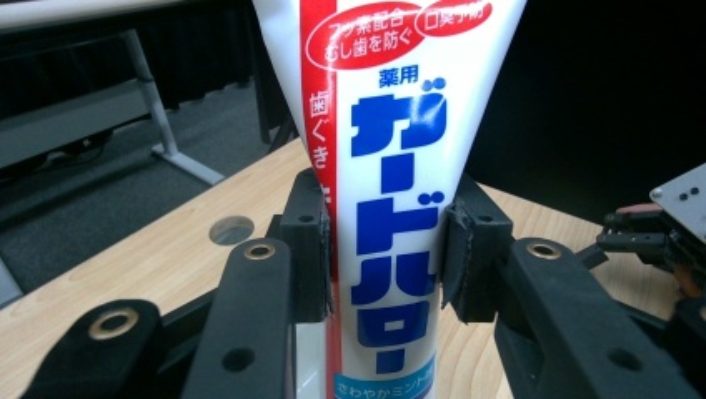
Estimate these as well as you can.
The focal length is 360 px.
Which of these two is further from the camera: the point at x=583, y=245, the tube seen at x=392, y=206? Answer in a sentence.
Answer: The point at x=583, y=245 is the more distant one.
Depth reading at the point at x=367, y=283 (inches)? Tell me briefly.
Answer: Roughly 3.7 in from the viewpoint.
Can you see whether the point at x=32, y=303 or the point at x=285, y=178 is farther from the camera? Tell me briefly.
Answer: The point at x=285, y=178, by depth.
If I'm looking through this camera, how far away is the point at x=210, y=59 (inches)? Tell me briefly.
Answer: Depth: 87.1 in.
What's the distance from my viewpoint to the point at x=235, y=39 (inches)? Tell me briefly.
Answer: Depth: 90.2 in.
